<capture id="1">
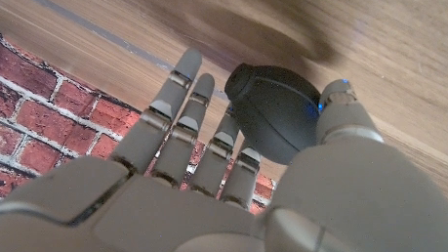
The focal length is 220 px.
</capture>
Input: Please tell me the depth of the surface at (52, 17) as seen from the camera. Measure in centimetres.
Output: Approx. 26.4 cm.
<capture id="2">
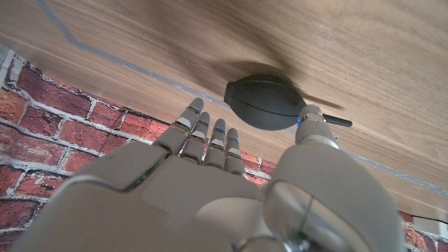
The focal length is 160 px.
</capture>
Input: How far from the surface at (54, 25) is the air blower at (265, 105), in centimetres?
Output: Approx. 29.3 cm.
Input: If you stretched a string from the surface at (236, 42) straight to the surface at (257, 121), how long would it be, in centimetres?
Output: Approx. 7.2 cm.
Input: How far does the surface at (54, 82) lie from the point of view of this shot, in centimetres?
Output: Approx. 43.3 cm.
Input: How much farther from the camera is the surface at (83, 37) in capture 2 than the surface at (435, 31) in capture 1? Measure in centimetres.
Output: 10.2 cm.
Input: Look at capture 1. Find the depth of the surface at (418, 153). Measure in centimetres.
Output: Approx. 19.1 cm.
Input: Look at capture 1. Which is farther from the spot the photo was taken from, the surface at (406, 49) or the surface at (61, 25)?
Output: The surface at (61, 25).
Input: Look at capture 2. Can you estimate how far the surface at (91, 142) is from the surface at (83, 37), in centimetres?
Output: Approx. 35.5 cm.
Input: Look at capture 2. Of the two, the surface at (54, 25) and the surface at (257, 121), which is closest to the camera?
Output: The surface at (257, 121).
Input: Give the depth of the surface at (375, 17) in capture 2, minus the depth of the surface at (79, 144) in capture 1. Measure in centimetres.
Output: -37.4 cm.
